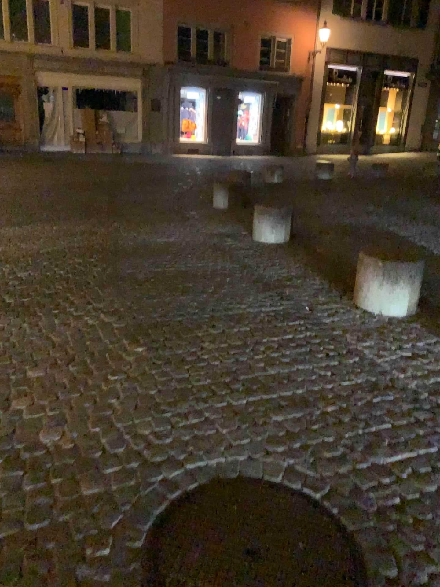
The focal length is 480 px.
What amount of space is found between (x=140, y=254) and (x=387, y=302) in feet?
8.03

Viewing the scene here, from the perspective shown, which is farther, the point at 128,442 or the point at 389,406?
the point at 389,406

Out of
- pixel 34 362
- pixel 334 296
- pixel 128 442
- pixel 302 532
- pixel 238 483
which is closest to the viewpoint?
pixel 302 532

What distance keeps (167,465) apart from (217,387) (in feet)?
2.19

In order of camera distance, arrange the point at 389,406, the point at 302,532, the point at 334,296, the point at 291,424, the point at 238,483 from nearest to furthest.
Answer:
the point at 302,532, the point at 238,483, the point at 291,424, the point at 389,406, the point at 334,296

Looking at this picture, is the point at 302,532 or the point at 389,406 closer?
the point at 302,532

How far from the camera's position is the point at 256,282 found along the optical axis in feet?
14.2

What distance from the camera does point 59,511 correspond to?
5.73ft

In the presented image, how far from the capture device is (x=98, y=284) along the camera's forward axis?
13.2 ft

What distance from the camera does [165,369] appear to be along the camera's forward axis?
2762mm

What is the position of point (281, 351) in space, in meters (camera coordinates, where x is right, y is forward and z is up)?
(0.40, 3.09, -0.41)

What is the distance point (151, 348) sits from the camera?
2.99 metres

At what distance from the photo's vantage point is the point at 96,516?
5.69 ft

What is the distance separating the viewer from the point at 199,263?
475cm

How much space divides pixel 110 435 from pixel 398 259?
2.70 m

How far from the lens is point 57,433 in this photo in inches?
85.6

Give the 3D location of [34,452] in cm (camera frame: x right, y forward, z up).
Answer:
(-78, 206, -70)

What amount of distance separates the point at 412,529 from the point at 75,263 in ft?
11.8

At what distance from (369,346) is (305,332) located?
0.43m

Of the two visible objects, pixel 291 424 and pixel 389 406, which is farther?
pixel 389 406

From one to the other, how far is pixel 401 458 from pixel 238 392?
0.85 meters

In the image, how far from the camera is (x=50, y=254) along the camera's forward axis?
4.74 meters

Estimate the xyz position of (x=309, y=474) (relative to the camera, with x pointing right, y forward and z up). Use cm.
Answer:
(37, 201, -78)
